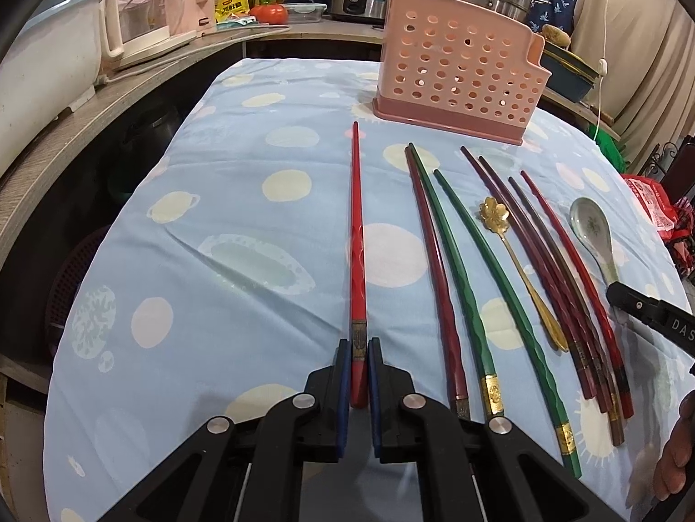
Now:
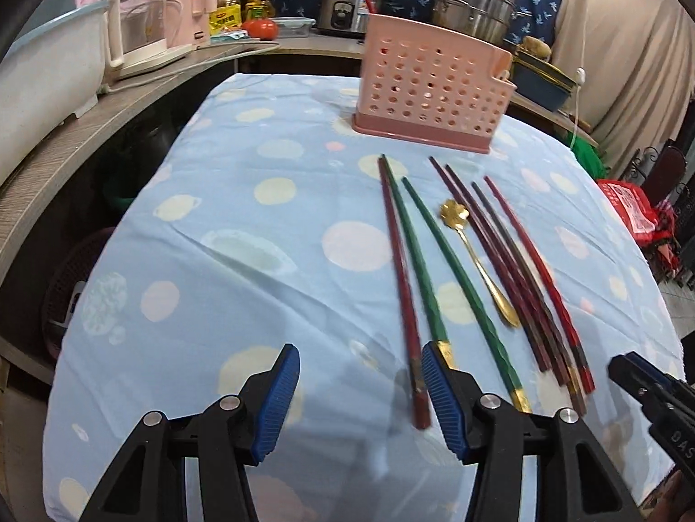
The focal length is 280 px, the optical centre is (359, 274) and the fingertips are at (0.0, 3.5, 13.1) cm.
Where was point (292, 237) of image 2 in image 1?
[307, 243]
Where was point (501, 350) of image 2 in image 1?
[549, 378]
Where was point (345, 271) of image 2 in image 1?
[373, 287]
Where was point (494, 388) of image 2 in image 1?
[539, 423]
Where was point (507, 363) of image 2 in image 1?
[554, 394]
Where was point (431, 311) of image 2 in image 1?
[475, 335]
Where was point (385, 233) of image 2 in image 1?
[418, 237]
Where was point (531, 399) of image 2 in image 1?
[575, 432]
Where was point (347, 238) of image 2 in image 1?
[374, 245]
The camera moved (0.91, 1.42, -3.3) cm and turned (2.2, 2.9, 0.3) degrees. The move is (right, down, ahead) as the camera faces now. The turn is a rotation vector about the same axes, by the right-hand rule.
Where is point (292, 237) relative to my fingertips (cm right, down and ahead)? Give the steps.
Same point in image 1: (307, 243)
Lens distortion: small
Corrected for the turn = (307, 243) rotated by (-2.2, -2.9, -0.3) degrees = (292, 254)
Shift in y = 254 − 237 = 17 px
Pixels from centre = 254 − 274 = -20 px
Depth = (focal length × move down − pixels from centre × move ahead) / shift = (280 × 1.42 − (-20) × (-3.3)) / 17 = (397.6 − 66) / 17 = 331.6 / 17 = 19.5 cm
Right of the camera = (x − centre x) × depth / focal length = (292 − 359) × 19.5 / 280 = -4.7 cm
Down from the camera = (y − centre y) × depth / focal length = (237 − 274) × 19.5 / 280 = -2.6 cm
From the fingertips = (right, down, depth) − fingertips = (-4.7, -2.6, 19.5) − (0.0, 3.5, 13.1) = (-4.7, -6.1, 6.4) cm
Between the fingers? no
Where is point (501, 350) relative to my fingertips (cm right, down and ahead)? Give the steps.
Same point in image 1: (549, 378)
Lens distortion: too large to triangulate
Depth ≈ 15.6 cm
Right of the camera ≈ 9.0 cm
Down from the camera ≈ 4.8 cm
From the fingertips = (right, down, depth) − fingertips = (9.0, 4.8, 15.6) − (0.0, 3.5, 13.1) = (9.0, 1.3, 2.5) cm
Between the fingers? no
